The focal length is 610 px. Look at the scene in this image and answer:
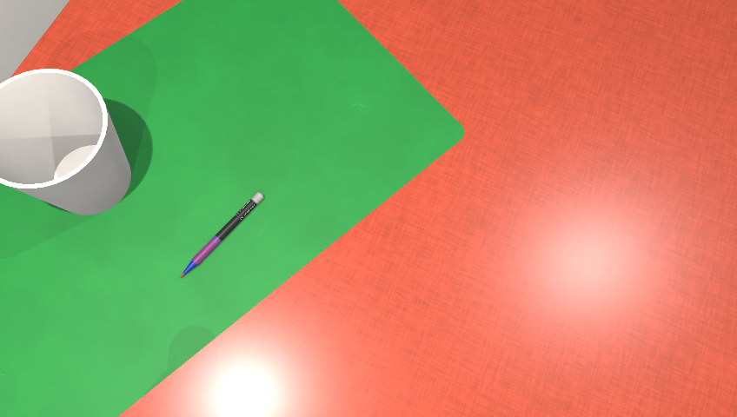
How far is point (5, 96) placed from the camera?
1.400ft

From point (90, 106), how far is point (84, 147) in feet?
0.212

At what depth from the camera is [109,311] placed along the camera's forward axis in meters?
0.465

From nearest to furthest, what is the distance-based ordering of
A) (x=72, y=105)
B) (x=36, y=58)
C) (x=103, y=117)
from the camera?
(x=103, y=117) < (x=72, y=105) < (x=36, y=58)

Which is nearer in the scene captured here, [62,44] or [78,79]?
[78,79]

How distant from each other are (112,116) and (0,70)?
2.032ft

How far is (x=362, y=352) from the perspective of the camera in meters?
0.464

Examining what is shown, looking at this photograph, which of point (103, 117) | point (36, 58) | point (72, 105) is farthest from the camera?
point (36, 58)

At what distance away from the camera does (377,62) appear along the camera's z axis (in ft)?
1.803

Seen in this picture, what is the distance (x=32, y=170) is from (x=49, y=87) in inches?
2.78

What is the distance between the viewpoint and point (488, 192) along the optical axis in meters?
0.513

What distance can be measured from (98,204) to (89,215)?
0.025 metres

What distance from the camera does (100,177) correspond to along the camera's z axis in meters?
0.435

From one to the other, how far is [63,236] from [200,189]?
11.1 centimetres

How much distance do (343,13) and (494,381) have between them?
0.350 meters

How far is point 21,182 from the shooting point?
43.8cm

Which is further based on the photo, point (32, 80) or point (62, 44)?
point (62, 44)

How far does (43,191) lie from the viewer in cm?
40.7

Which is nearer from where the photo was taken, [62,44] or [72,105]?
[72,105]

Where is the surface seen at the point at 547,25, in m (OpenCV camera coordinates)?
(0.169, -0.172, 0.572)

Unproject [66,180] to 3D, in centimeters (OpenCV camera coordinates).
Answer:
(-19.9, -1.9, 40.2)

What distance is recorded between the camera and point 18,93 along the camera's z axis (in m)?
0.432

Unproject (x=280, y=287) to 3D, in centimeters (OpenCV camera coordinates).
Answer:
(-6.9, 6.2, 47.8)
